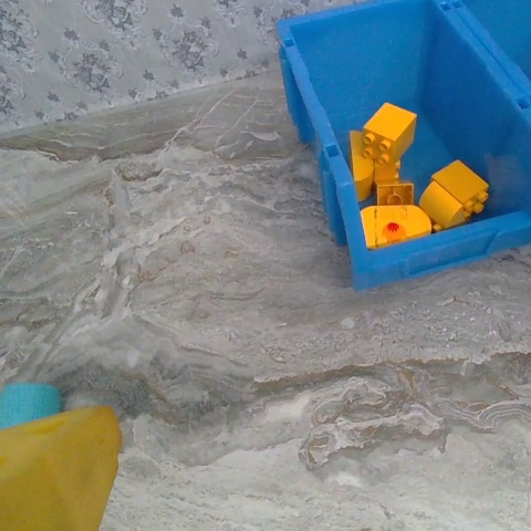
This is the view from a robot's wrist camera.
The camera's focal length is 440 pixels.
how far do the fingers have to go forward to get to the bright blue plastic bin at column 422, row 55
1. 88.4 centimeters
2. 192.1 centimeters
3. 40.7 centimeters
3
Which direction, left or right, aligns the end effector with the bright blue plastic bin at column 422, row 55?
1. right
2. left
1
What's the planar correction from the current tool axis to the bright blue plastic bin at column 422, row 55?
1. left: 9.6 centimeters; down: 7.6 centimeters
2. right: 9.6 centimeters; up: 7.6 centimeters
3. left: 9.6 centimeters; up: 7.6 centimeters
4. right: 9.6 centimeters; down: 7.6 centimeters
2
